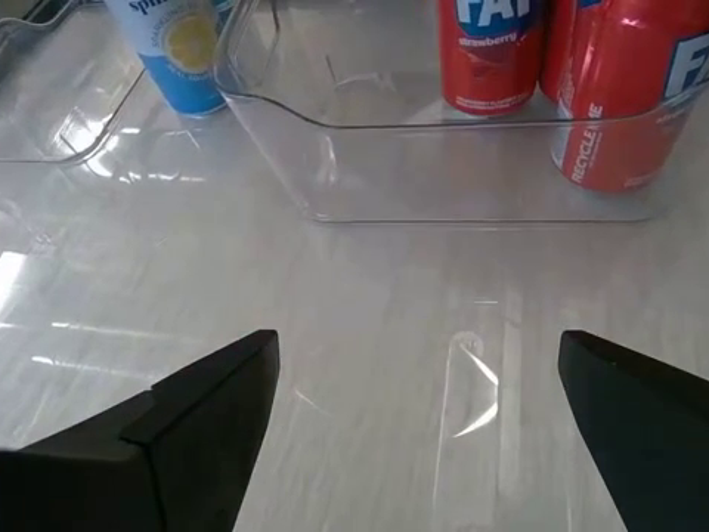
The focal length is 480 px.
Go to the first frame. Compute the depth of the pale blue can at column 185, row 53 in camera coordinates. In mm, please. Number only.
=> 344
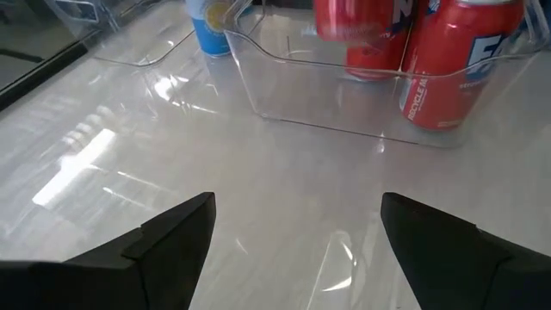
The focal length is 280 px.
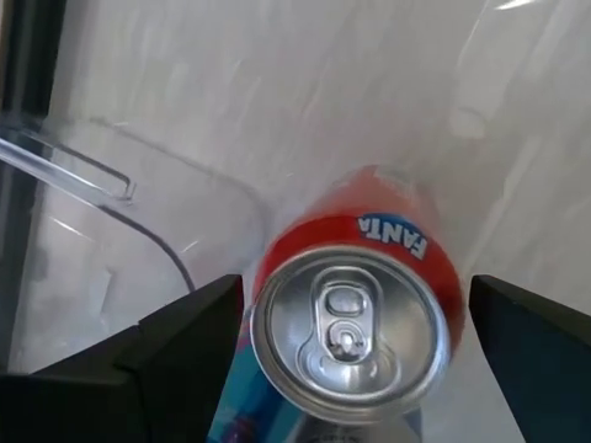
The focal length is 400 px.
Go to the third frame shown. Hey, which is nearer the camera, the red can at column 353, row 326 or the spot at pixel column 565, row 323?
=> spot at pixel column 565, row 323
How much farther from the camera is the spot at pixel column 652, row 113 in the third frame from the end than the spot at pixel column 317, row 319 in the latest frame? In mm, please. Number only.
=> 111
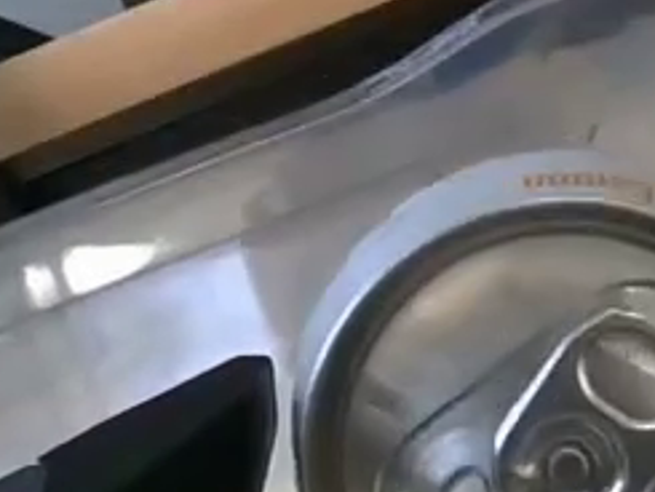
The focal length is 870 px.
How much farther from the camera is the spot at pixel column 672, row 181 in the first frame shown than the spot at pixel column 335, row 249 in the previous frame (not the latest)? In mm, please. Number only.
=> 183
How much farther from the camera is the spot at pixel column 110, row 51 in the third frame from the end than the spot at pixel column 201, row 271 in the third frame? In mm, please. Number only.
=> 211
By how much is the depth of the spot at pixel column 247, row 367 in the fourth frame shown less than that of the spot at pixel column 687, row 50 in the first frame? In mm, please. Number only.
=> 87
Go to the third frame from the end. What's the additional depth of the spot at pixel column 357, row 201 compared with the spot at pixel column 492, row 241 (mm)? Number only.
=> 179
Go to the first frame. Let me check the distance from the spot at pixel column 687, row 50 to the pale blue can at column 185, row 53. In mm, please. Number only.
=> 306
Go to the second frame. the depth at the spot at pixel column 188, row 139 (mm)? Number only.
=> 315
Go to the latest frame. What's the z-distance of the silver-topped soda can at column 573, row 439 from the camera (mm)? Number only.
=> 88
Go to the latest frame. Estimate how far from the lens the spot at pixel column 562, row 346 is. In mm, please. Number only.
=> 87
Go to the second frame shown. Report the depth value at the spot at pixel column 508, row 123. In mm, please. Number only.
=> 283
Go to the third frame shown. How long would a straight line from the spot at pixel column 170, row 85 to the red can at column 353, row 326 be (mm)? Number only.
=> 188
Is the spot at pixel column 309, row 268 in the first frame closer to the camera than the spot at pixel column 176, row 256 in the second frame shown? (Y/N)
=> N.
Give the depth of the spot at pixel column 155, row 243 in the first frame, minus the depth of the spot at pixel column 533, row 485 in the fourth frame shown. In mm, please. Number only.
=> 241
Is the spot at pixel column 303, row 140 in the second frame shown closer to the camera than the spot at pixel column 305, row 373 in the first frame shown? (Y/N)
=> N.
